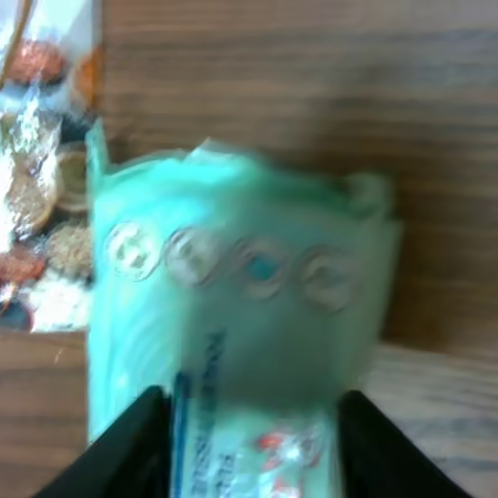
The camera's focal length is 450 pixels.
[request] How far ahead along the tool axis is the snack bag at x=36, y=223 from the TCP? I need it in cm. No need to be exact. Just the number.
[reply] 4
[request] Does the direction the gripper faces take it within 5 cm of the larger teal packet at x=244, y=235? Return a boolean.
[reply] true
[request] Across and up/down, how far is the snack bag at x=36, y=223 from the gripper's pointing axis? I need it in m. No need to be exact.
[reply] left by 0.06 / up by 0.03
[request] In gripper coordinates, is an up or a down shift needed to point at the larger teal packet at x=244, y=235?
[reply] up
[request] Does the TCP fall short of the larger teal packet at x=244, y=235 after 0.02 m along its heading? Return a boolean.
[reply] false
